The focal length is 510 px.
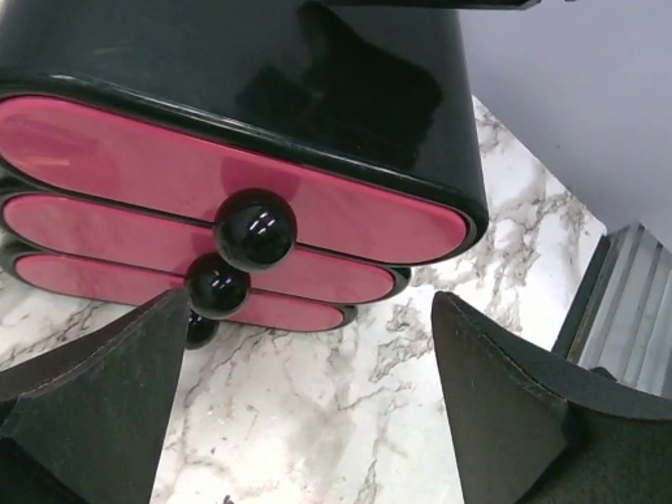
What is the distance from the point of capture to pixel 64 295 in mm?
289

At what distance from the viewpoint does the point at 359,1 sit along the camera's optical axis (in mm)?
197

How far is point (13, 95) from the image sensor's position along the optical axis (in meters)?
0.145

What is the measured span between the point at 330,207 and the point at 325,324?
0.141 meters

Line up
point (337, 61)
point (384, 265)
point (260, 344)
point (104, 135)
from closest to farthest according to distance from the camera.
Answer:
1. point (104, 135)
2. point (337, 61)
3. point (384, 265)
4. point (260, 344)

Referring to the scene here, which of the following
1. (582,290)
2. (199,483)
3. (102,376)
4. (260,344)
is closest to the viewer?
(102,376)

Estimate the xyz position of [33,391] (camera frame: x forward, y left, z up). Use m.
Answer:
(0.079, 0.047, -0.022)

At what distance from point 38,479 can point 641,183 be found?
603 mm

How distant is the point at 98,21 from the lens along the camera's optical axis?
153 mm

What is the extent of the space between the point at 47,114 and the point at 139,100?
0.093ft

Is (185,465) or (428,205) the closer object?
(428,205)

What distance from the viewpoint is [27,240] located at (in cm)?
22.5

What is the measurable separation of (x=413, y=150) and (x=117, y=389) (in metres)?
0.133

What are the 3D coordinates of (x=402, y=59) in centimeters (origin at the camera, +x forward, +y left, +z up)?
(20.9, -2.8, 8.0)

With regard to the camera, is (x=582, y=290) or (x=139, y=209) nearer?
(x=139, y=209)

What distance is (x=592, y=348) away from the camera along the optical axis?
0.470m

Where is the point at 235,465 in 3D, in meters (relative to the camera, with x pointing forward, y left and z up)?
(0.295, 0.058, -0.123)

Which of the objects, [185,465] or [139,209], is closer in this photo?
[139,209]

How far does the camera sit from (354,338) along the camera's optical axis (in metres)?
0.362

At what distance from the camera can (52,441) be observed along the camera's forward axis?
0.079 metres

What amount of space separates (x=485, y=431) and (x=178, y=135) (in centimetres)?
12.2

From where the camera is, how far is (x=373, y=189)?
0.611 feet

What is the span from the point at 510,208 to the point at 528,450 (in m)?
0.447
